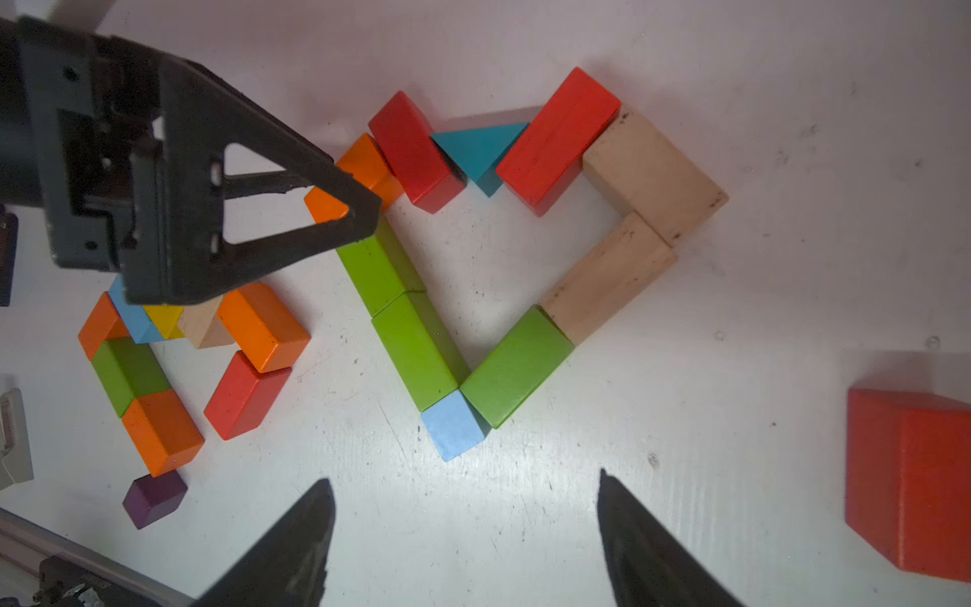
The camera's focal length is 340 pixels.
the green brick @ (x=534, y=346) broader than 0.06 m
No.
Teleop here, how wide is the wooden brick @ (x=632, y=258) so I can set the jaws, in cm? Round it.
3 cm.
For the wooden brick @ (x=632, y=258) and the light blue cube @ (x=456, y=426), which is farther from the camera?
The light blue cube.
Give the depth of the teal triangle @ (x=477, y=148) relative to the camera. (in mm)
189 mm.
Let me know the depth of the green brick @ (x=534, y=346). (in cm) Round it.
18 cm.
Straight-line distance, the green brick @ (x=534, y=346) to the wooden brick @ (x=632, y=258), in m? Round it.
0.06 m.
